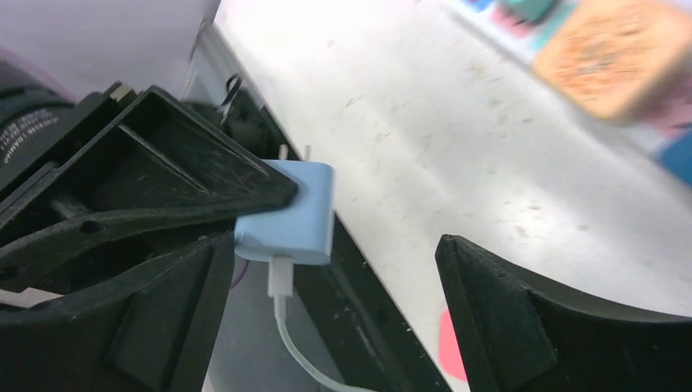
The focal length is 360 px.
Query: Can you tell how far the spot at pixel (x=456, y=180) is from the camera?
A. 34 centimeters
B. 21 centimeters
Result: A
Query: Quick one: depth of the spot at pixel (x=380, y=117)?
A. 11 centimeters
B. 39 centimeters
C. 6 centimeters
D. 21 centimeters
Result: B
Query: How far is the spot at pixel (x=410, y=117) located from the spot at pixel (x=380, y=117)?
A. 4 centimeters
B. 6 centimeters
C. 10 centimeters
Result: A
